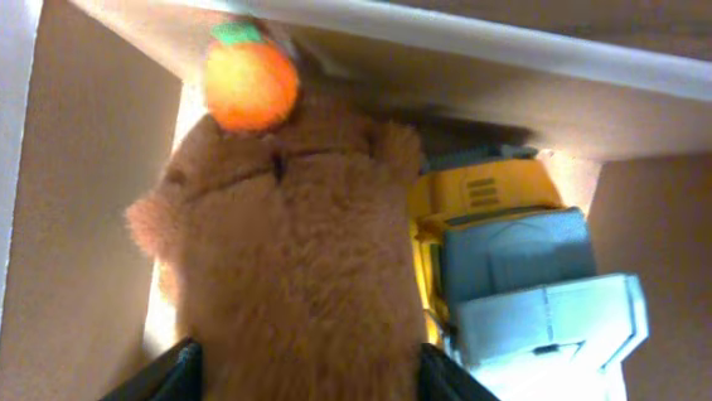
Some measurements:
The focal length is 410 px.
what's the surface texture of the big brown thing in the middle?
soft and furry
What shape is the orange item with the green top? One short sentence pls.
It is roughly round, like a ball.
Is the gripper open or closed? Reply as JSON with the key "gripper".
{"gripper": "open"}
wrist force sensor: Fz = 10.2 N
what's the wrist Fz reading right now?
10.2 N
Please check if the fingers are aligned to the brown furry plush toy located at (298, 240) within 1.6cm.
No.
